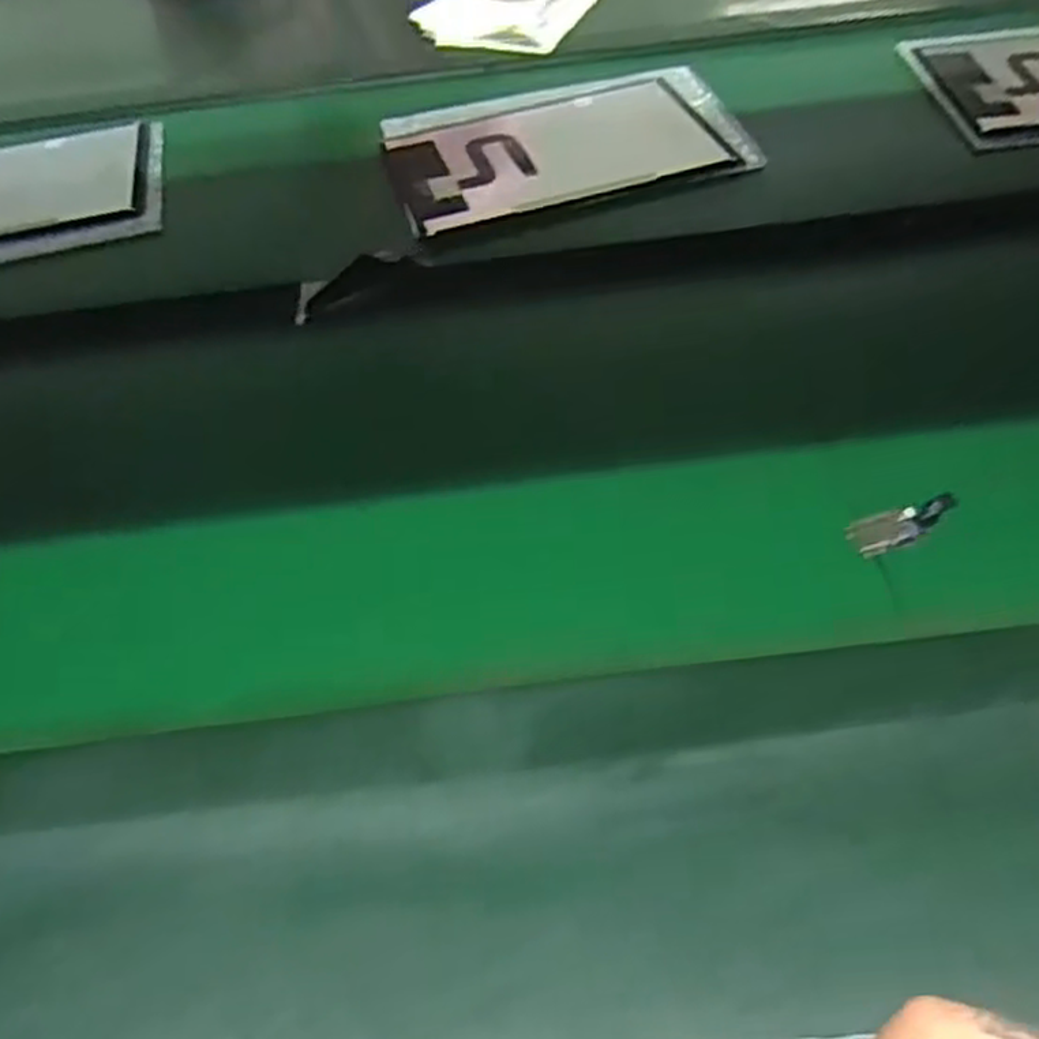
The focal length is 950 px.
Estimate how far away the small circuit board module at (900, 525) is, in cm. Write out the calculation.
Opposite edges: (847, 540), (957, 501)
Actual size ≈ 6.0 cm
Size in pixels = sqrt((957 - 847)^2 + (540 - 501)^2) = 117 px
Distance from the camera = focal length * actual size / size in pixels = 950 * 6.0 / 117 = 48.7 cm
